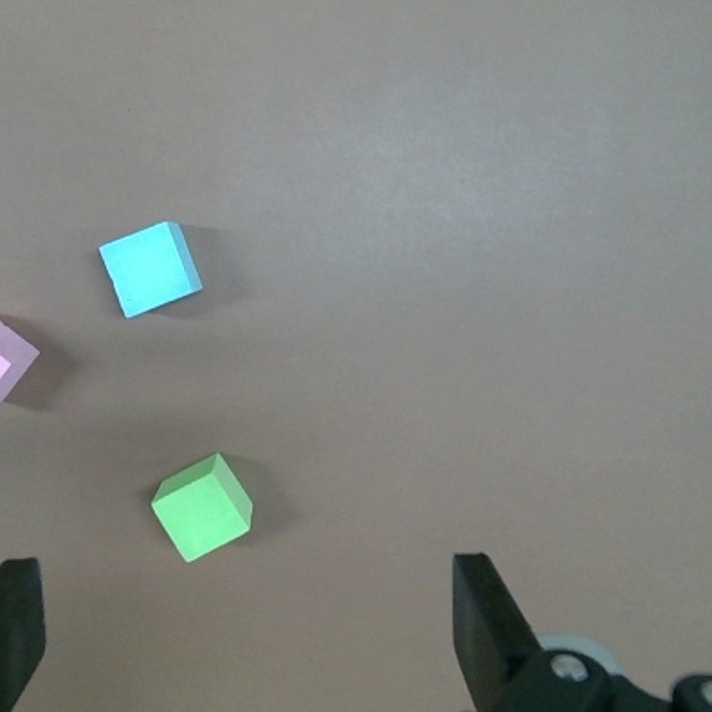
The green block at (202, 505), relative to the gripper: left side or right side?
left
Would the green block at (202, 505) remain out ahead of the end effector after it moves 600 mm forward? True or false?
false
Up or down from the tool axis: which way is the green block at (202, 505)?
down
